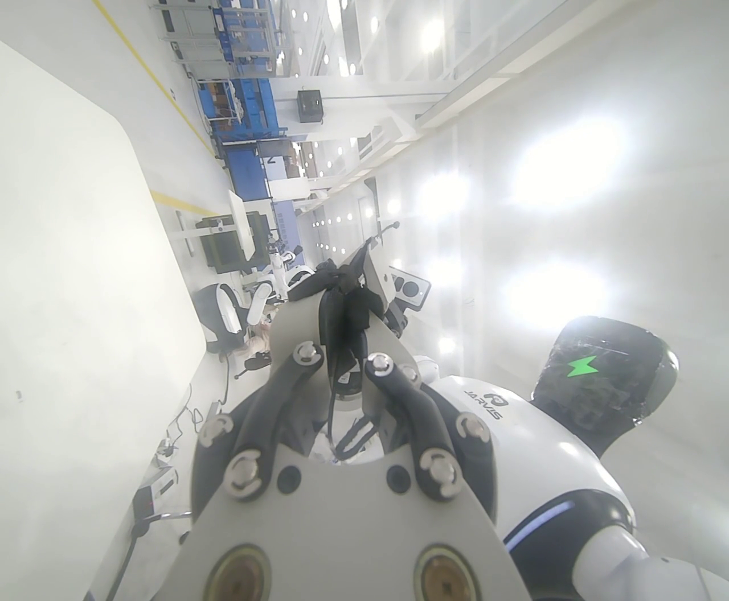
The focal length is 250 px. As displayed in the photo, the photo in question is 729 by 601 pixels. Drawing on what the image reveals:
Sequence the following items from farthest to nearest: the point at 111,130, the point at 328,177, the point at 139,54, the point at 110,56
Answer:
the point at 328,177
the point at 139,54
the point at 110,56
the point at 111,130

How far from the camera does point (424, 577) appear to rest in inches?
1.95

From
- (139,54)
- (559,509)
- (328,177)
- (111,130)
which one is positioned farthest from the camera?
(328,177)

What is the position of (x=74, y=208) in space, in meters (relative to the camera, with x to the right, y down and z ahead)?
(-0.413, -0.136, 0.380)

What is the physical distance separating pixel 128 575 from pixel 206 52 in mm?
5984

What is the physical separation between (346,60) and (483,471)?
653.5 cm

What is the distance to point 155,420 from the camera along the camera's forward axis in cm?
44.1

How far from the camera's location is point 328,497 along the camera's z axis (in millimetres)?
60

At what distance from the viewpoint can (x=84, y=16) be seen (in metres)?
1.86

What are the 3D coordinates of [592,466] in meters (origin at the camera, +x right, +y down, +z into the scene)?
(0.331, 0.230, 0.349)

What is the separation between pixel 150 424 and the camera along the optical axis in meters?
0.42

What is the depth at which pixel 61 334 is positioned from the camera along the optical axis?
308 millimetres

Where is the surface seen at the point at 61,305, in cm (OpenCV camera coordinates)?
(-36.2, 0.8, 31.8)

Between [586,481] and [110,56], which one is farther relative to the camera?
[110,56]

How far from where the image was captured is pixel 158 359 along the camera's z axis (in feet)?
1.64

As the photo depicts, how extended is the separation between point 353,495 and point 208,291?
2859 millimetres

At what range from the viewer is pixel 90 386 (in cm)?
33.0

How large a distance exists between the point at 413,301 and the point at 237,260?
3.33 metres

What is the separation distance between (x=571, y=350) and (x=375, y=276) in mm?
557

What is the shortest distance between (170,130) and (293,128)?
251.0 cm

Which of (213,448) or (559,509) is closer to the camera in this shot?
(213,448)

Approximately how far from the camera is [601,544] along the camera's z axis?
294mm

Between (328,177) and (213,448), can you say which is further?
(328,177)
